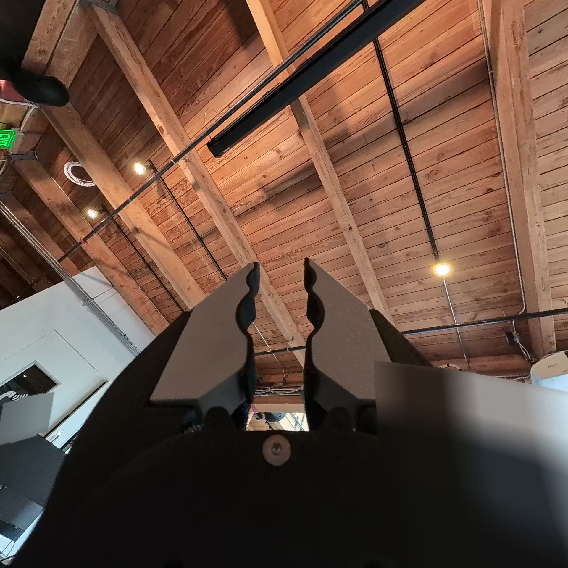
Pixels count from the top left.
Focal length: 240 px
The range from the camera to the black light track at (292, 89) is 1.6 metres.
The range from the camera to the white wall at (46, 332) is 3.5 metres.
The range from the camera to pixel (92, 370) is 3.8 metres.
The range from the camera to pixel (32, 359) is 3.3 metres.
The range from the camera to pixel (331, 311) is 0.1 metres.
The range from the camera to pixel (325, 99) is 2.0 metres.
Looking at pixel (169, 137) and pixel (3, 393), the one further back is pixel (3, 393).
